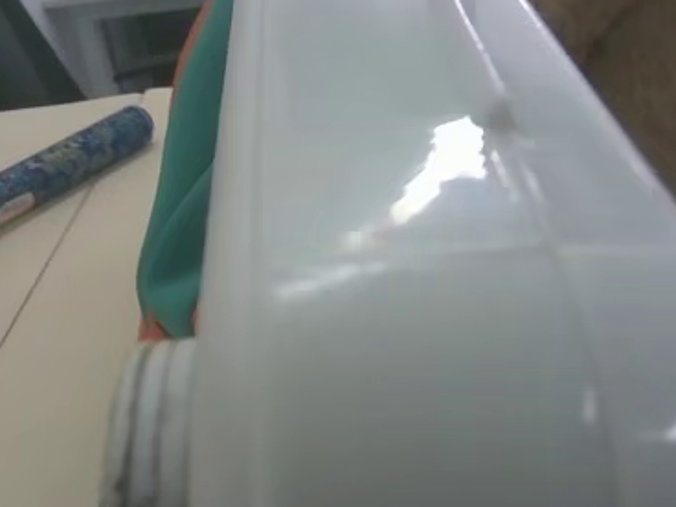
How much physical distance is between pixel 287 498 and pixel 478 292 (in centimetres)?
2.4

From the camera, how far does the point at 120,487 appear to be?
6.4cm

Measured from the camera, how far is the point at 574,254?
64mm

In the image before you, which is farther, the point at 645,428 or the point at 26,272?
the point at 26,272

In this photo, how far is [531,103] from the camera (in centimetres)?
8.7

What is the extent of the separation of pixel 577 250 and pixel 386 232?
0.057 feet

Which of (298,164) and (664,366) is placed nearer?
(664,366)

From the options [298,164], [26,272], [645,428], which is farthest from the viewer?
[26,272]

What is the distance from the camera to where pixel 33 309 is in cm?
45.6

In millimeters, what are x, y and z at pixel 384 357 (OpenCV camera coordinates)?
(4, 9, 63)

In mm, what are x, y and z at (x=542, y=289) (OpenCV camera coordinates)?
(17, 3, 62)

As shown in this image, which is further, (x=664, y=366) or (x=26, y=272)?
(x=26, y=272)

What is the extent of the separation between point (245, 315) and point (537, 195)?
3.0cm

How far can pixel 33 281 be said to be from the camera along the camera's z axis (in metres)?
0.482

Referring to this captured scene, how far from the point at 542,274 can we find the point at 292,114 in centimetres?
3.5

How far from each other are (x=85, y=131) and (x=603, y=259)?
574 millimetres

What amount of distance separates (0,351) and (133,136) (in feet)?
0.774

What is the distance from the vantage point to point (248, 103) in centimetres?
8.5

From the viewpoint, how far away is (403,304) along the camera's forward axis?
2.57 inches

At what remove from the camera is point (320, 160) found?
0.259ft

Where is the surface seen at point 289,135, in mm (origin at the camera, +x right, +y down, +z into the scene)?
(-6, -13, 82)

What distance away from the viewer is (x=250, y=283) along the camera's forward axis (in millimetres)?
66

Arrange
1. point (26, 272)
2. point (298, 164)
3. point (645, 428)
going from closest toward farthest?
point (645, 428)
point (298, 164)
point (26, 272)
